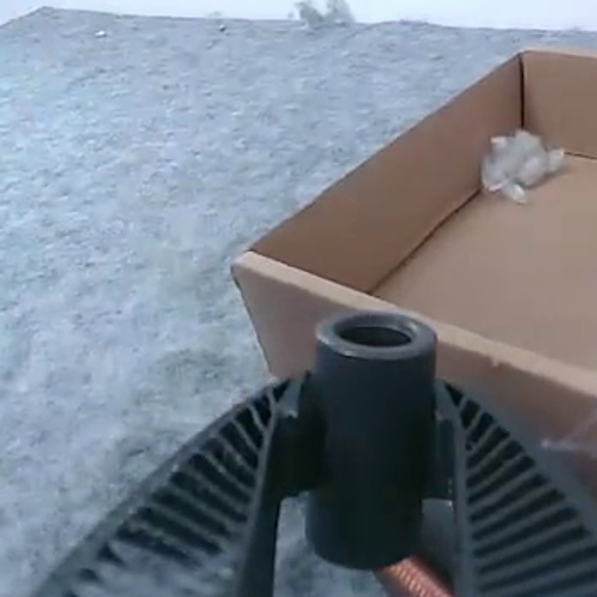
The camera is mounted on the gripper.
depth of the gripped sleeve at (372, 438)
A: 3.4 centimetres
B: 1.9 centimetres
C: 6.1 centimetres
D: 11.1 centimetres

D: 11.1 centimetres

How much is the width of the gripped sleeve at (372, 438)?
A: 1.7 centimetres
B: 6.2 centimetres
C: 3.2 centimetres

A: 1.7 centimetres

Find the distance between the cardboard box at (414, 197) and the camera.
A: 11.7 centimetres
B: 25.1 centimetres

B: 25.1 centimetres

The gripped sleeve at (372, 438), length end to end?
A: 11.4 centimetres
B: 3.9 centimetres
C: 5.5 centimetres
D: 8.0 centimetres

B: 3.9 centimetres

